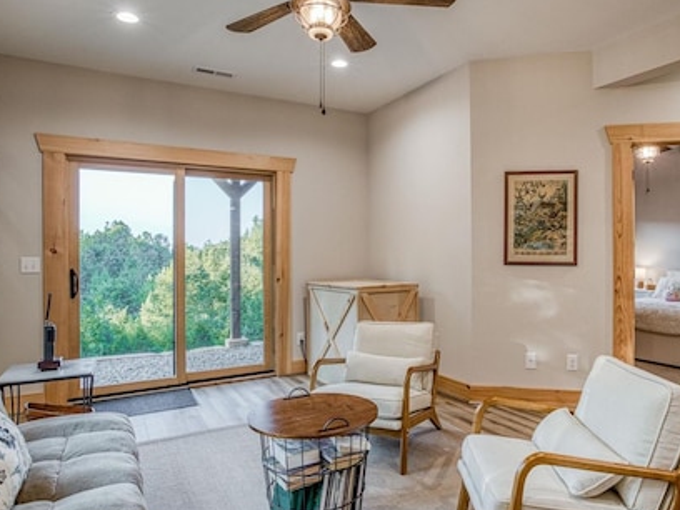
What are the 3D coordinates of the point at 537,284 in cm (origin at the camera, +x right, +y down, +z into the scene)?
(166, 25, 397)

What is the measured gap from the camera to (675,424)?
1595 mm

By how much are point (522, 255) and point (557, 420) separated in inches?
82.4

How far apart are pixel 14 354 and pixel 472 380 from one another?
12.3 ft

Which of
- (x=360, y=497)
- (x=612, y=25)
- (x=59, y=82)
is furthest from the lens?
(x=59, y=82)

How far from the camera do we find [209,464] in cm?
315

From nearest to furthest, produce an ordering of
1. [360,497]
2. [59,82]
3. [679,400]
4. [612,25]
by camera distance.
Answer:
1. [679,400]
2. [360,497]
3. [612,25]
4. [59,82]

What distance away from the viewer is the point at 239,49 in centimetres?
408

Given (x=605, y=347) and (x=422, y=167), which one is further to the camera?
(x=422, y=167)

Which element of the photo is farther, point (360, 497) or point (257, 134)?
point (257, 134)

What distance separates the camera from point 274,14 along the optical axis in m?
2.72

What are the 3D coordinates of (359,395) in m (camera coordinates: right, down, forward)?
(0.13, 0.87, 3.03)

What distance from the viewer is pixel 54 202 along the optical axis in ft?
14.7

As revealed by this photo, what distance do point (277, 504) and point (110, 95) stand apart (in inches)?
154

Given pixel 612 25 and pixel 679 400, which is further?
pixel 612 25

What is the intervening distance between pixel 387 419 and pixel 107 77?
151 inches

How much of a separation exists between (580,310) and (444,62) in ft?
7.78

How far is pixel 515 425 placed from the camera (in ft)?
11.5

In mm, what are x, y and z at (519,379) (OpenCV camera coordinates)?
(1520, 1051, 3992)

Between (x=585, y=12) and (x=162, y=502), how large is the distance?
12.9 feet

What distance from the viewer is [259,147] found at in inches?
207

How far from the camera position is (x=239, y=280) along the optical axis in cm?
528

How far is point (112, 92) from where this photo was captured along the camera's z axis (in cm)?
471
